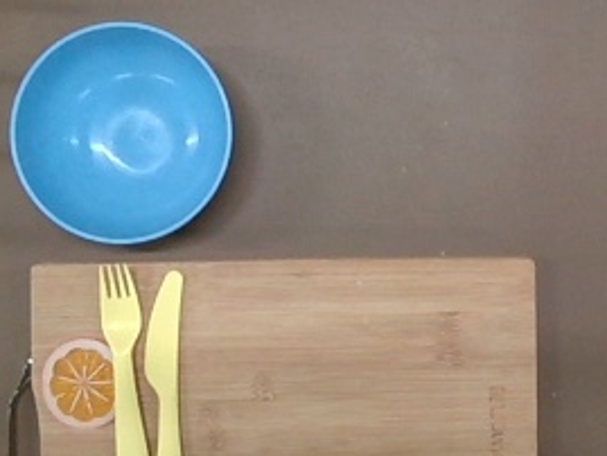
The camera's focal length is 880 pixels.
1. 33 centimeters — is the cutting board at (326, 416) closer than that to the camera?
no
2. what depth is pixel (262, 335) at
around 57.8 centimeters
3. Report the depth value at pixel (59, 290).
around 58.8 centimeters
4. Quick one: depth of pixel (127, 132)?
around 58.2 centimeters
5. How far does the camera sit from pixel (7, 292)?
around 60.3 centimeters
